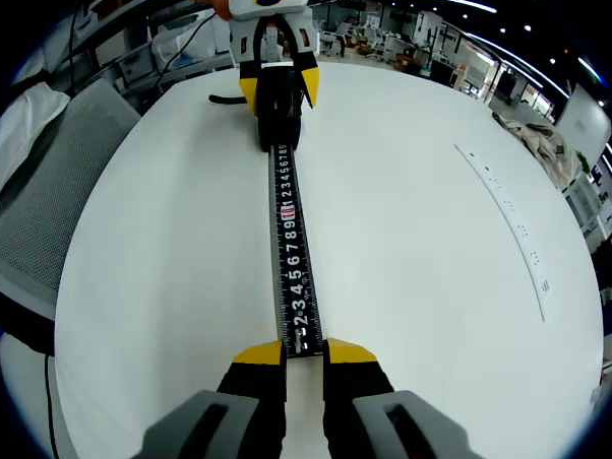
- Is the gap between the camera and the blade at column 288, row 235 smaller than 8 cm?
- No.
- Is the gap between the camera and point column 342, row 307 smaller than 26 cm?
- Yes.
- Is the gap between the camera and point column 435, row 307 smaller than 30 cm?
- Yes.
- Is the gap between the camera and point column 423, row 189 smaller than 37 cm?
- Yes.
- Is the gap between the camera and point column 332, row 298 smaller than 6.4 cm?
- No.
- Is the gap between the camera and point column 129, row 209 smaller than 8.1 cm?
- No.
